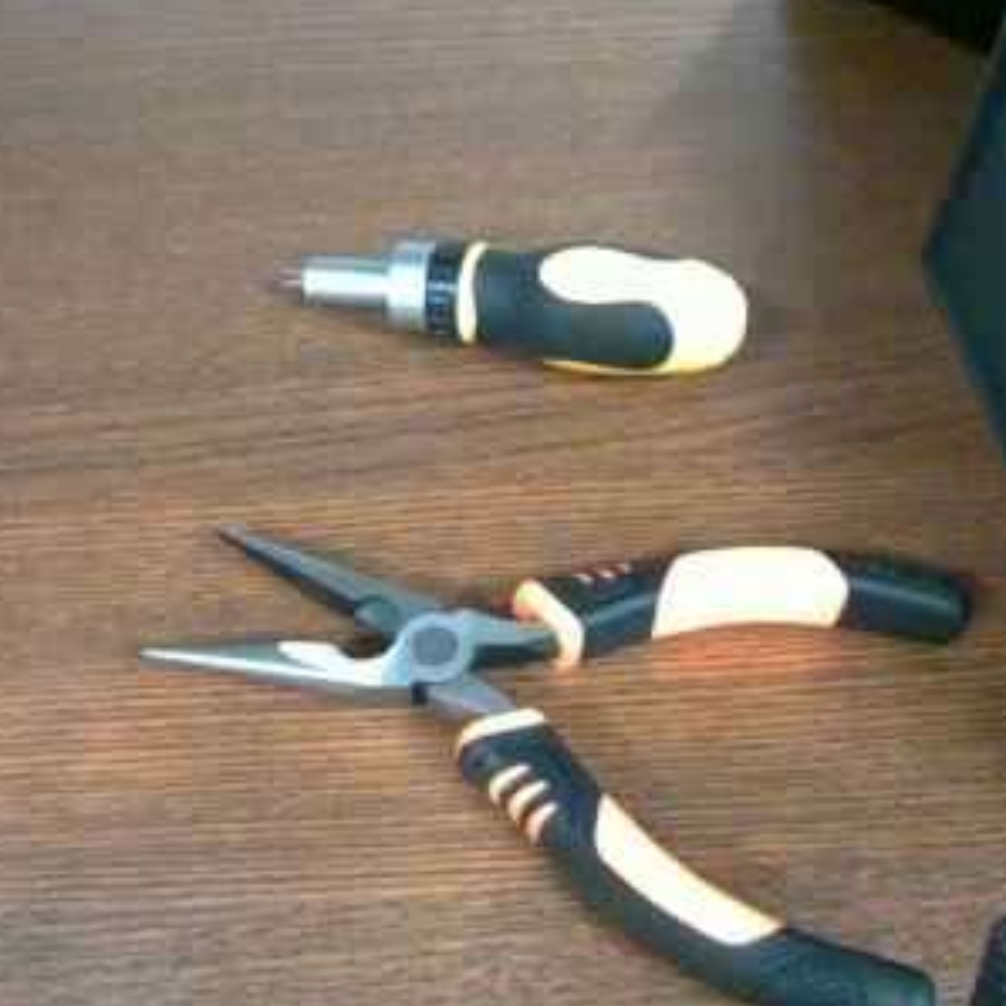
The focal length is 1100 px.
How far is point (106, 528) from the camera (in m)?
0.25
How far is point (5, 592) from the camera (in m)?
0.24
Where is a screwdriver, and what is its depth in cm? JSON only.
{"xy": [616, 308], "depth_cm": 25.1}
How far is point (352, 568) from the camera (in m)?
0.25
